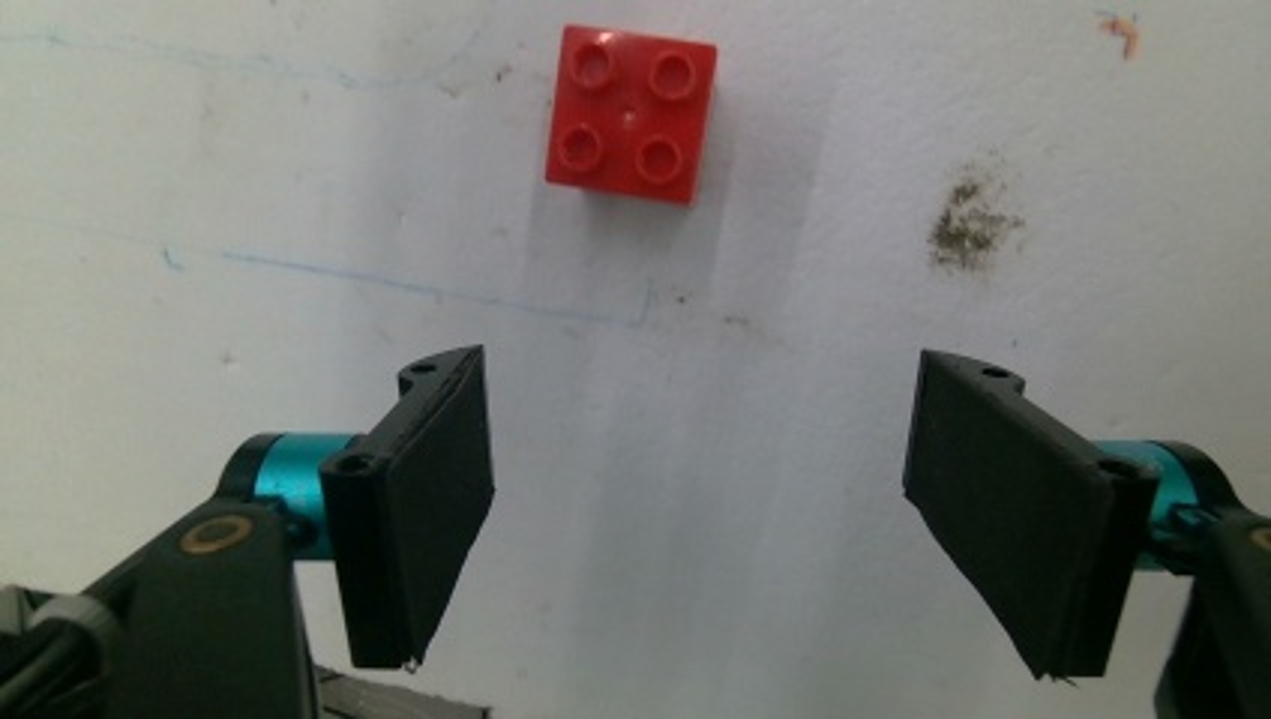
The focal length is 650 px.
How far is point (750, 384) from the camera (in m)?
0.180
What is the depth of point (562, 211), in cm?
17.5
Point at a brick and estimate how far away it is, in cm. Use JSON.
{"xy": [631, 115], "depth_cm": 13.1}
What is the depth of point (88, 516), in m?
0.211
